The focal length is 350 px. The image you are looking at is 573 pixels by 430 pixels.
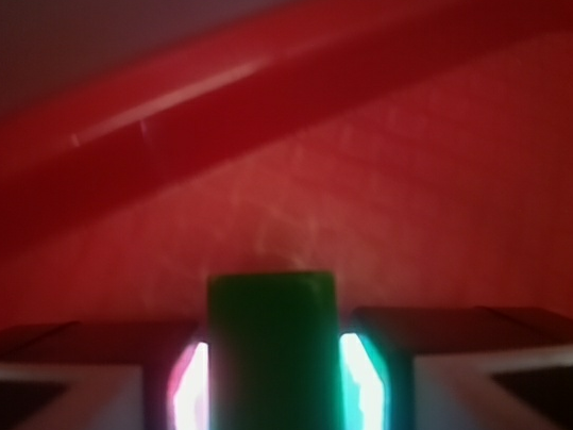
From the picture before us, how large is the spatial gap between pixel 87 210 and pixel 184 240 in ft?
0.07

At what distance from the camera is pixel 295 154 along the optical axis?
75 millimetres

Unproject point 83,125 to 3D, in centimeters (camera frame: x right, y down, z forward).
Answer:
(-3.6, -1.6, 5.9)

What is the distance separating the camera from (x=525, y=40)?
3.45 inches

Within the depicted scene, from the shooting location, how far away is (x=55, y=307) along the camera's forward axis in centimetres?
6.4

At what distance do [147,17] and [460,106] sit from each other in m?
0.07

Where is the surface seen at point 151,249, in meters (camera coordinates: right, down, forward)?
(-0.027, 0.007, 0.069)

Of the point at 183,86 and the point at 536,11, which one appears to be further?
the point at 536,11

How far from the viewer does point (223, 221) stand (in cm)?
7.1

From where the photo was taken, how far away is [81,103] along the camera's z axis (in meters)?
0.06

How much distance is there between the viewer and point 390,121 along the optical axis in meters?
0.08

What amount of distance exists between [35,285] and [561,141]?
0.403ft

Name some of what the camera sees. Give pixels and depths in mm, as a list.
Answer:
- green block [273, 356]: 55 mm

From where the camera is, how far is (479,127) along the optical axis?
3.22 inches

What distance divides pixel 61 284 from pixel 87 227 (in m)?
0.01

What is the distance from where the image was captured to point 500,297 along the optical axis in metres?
0.08

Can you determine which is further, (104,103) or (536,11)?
(536,11)
